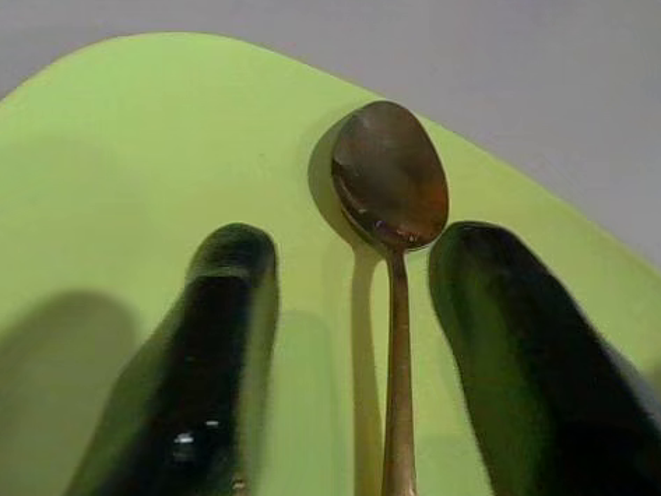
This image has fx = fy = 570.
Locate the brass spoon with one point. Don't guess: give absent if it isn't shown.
(391, 172)
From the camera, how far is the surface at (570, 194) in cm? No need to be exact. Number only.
24
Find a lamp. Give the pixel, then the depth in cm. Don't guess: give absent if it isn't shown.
absent
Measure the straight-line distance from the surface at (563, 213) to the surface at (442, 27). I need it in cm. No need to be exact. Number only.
15
